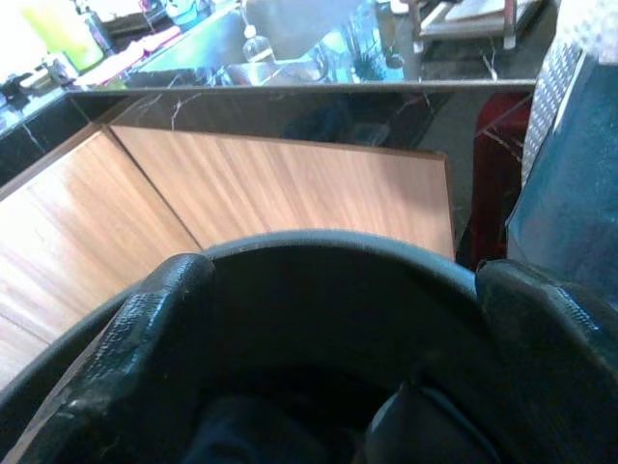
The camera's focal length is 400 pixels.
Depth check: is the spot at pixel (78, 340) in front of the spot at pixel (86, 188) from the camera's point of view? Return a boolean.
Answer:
true
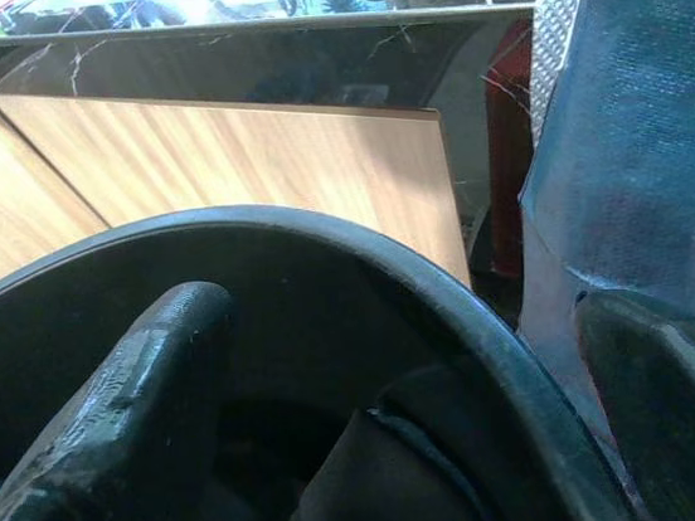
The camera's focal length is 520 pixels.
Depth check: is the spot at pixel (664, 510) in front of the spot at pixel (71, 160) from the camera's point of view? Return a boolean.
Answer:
true
